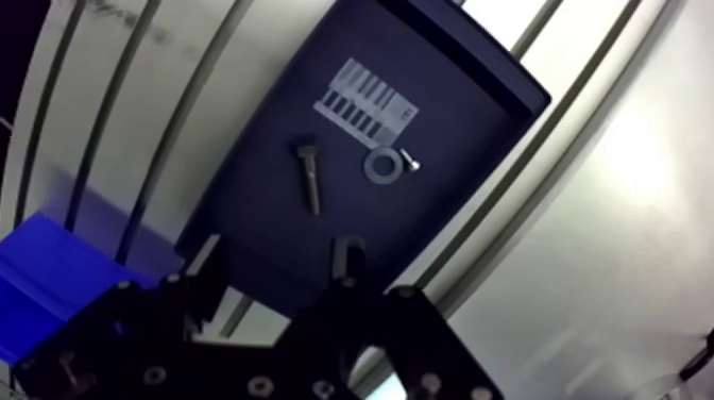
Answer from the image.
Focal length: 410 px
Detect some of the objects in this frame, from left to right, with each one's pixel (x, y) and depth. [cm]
blue plastic bin: [48, 273]; 21.4 cm
metal bolt: [65, 361]; 8.8 cm
metal bolt: [155, 376]; 8.0 cm
metal bolt: [308, 154]; 22.1 cm
metal washer: [372, 175]; 24.2 cm
dark blue tray: [466, 102]; 22.8 cm

